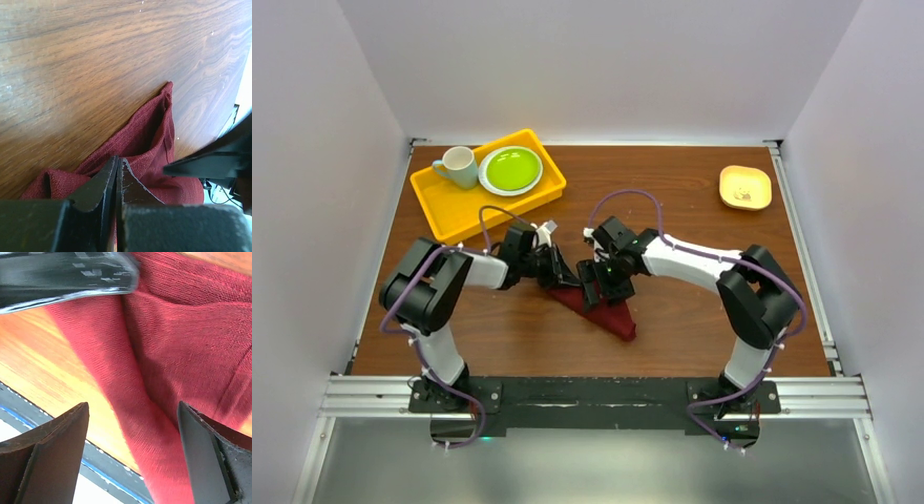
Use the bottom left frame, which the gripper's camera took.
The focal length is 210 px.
Straight-line range from the fingertips to the napkin at pixel (198, 330): 7 centimeters.
